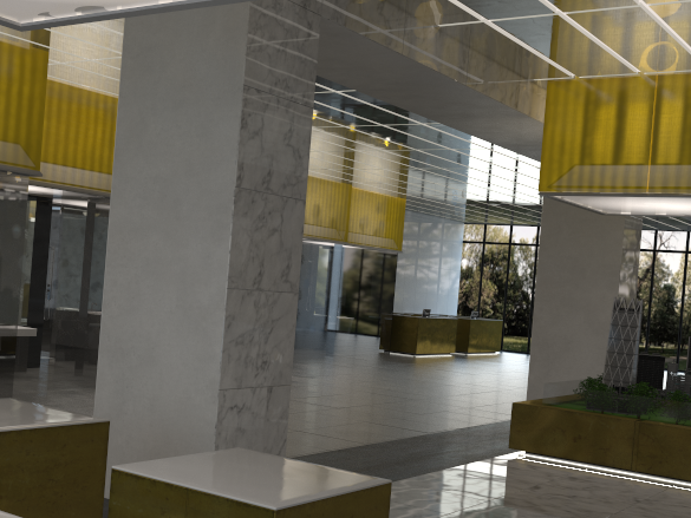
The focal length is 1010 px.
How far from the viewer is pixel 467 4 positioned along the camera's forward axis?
12.6 metres

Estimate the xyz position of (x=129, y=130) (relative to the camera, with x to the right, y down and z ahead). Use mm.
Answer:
(-2273, -1385, 10601)

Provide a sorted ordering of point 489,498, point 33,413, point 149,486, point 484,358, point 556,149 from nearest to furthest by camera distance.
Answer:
point 149,486
point 33,413
point 489,498
point 556,149
point 484,358

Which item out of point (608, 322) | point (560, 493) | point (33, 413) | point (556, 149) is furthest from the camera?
point (608, 322)

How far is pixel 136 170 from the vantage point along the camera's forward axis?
1052 centimetres

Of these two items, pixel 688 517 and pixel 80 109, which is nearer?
pixel 688 517

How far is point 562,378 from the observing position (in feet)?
73.7

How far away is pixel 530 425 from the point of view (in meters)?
17.0

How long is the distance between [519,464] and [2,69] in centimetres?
993

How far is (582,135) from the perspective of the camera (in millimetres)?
16540

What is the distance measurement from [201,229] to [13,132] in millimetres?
6606

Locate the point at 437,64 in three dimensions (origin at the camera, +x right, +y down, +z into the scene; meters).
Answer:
(1.15, -2.54, 13.86)

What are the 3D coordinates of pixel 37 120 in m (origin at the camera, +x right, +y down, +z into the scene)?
(-4.90, -2.26, 15.72)

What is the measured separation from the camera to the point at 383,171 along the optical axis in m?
30.7

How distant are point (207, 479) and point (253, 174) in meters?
4.34

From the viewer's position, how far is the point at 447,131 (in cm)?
2245

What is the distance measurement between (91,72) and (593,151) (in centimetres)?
827

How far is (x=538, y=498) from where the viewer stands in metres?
13.6

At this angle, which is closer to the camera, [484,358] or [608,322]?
[608,322]

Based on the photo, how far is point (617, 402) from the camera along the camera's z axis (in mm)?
16764

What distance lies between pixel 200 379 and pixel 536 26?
21.6ft

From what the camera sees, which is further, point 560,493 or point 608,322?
point 608,322

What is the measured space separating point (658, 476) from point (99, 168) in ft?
35.9
